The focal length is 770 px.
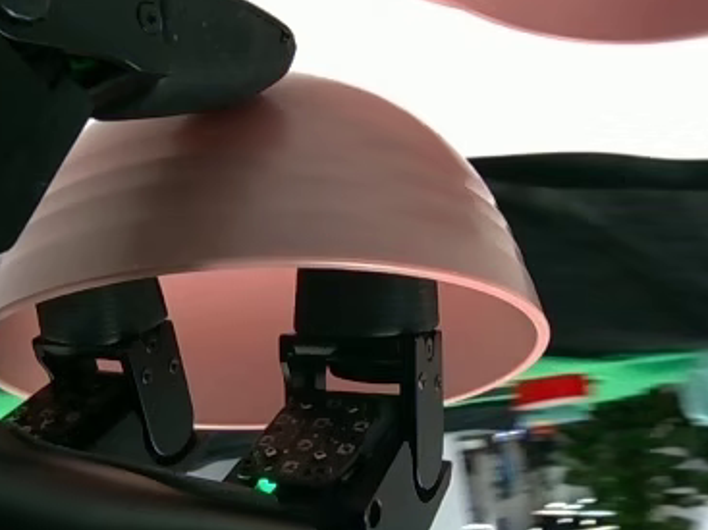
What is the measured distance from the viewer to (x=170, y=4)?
0.336ft

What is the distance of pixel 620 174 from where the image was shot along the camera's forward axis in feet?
2.929

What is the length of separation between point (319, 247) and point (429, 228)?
2.1 cm

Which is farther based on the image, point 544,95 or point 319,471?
point 544,95

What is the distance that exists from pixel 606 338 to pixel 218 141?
794 millimetres

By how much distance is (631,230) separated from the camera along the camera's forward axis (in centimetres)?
88.5

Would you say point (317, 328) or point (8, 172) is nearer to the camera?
point (8, 172)

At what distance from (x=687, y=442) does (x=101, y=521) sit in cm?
354.8

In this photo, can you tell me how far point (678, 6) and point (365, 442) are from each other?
19.3cm

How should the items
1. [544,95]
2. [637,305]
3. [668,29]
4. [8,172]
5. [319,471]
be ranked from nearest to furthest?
1. [8,172]
2. [319,471]
3. [668,29]
4. [544,95]
5. [637,305]

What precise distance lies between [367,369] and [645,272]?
817mm

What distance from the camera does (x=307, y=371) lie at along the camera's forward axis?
13.4 cm

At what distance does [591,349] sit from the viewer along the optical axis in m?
0.844

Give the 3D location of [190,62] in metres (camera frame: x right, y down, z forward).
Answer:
(-0.022, -0.027, 0.106)

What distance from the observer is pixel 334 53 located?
0.388 meters

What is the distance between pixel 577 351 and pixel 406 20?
56.1 cm

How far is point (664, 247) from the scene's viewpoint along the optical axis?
891 mm

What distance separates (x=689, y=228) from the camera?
0.904 meters

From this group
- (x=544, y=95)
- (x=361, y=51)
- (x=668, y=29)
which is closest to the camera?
(x=668, y=29)

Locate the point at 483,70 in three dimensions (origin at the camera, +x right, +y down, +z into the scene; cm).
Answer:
(7.2, -10.8, 43.7)

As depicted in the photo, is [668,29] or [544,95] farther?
[544,95]

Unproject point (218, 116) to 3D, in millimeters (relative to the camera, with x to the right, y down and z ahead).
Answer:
(-22, -24, 128)

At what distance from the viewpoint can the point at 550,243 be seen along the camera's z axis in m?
0.856
